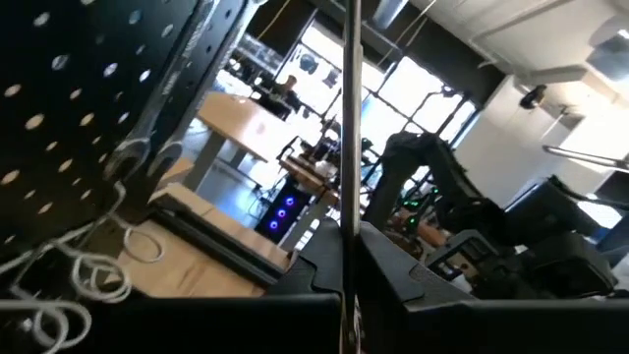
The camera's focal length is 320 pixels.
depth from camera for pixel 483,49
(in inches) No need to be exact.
155 inches.
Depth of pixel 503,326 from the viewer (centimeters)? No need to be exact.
4 centimeters.
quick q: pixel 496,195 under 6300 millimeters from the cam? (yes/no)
Yes.
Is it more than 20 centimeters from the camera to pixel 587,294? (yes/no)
Yes.
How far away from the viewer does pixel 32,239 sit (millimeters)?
150 millimeters.
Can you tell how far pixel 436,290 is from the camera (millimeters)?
61 millimeters.
